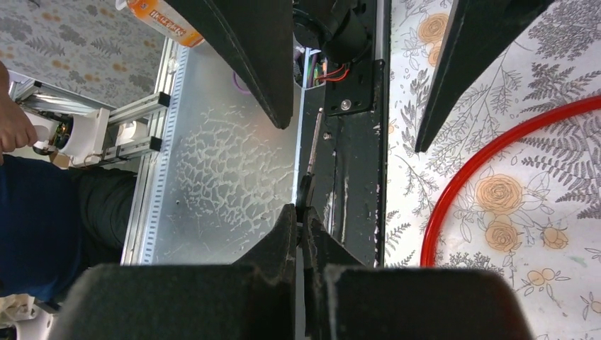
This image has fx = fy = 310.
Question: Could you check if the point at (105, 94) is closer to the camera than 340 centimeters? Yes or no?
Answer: yes

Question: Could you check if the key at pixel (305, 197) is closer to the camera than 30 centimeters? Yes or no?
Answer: yes

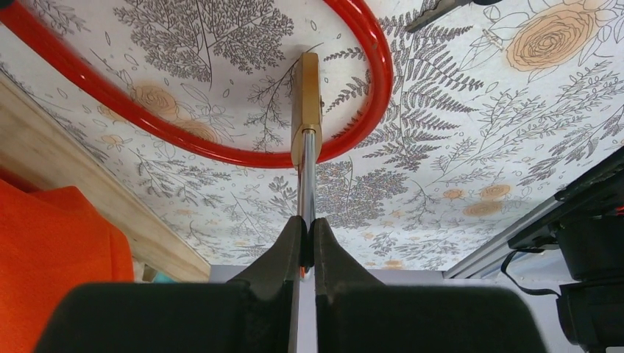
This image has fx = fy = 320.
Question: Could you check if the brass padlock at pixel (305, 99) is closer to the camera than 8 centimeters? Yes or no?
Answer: no

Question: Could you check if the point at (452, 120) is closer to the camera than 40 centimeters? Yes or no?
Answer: yes

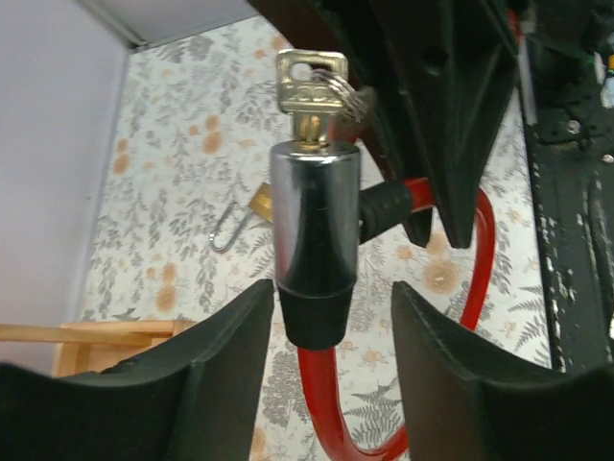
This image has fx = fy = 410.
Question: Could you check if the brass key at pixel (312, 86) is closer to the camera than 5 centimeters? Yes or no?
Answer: no

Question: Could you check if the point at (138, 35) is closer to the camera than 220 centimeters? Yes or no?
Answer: yes

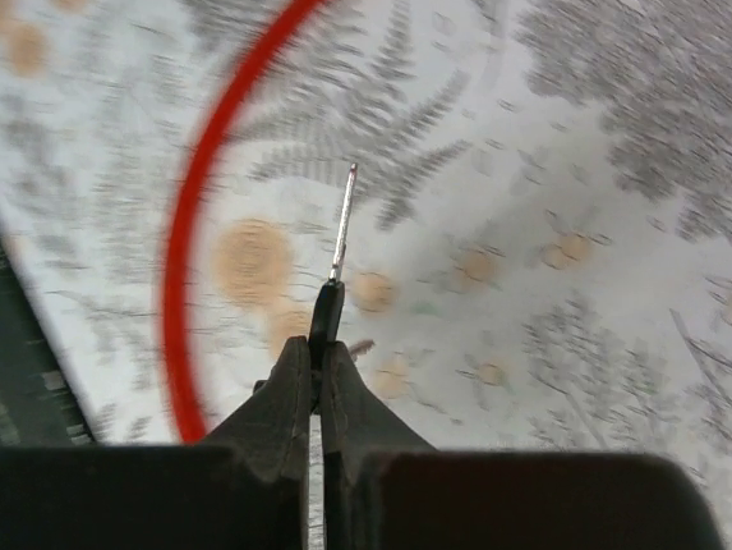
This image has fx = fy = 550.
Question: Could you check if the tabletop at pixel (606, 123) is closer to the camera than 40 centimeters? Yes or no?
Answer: yes

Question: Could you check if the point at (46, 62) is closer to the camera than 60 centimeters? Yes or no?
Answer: yes

